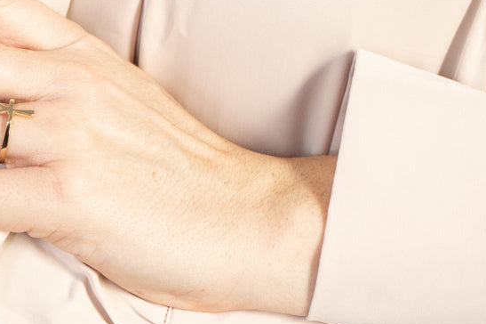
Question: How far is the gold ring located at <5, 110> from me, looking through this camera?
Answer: about 42.9 cm

